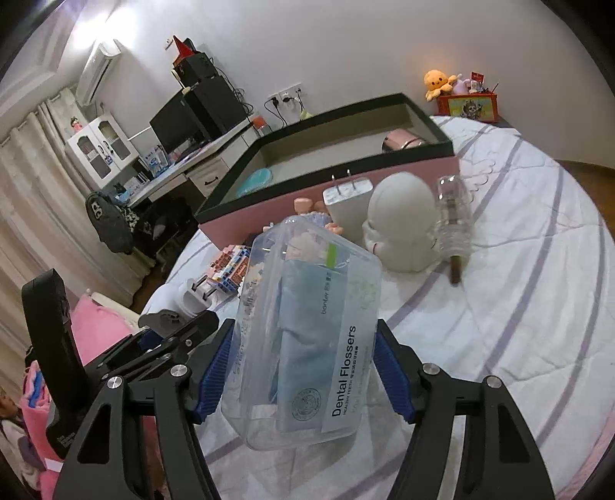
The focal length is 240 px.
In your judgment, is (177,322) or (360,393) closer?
(360,393)

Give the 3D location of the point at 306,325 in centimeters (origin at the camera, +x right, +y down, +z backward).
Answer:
(0.1, 2.3, -8.6)

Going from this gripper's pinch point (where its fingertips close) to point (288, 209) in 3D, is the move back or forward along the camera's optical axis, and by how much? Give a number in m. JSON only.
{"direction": "forward", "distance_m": 0.093}

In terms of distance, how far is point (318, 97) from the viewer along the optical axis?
1165mm

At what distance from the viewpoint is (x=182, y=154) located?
5.228 ft

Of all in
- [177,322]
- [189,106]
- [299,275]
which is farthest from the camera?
[189,106]

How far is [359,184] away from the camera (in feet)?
0.576

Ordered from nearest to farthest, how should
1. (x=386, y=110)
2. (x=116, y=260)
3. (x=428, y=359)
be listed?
(x=428, y=359)
(x=386, y=110)
(x=116, y=260)

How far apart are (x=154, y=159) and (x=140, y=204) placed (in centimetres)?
57.2

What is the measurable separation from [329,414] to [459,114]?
1.322 m

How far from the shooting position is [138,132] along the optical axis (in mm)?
1647

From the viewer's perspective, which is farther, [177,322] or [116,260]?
[116,260]

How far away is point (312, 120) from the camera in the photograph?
1.162 feet

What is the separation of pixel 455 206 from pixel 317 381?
152mm

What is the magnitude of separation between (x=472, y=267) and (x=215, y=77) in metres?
1.592

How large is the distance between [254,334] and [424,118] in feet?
0.883

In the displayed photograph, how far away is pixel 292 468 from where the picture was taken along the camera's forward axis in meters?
0.098

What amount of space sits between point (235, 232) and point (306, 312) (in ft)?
0.655

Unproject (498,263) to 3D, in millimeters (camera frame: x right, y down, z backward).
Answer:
(134, 0, -122)

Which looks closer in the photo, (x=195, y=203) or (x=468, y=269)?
(x=468, y=269)

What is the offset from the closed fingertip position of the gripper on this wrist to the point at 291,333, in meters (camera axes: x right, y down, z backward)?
(-0.005, -0.011, 0.046)

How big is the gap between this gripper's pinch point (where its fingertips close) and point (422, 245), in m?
0.093

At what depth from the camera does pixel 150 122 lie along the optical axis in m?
1.356

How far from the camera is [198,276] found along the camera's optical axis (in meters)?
0.272

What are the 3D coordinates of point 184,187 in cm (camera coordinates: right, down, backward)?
(-116.5, -75.3, -205.0)

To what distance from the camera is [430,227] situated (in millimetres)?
133

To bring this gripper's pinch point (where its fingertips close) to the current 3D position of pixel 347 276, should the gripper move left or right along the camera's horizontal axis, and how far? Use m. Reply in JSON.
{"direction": "right", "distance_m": 0.018}
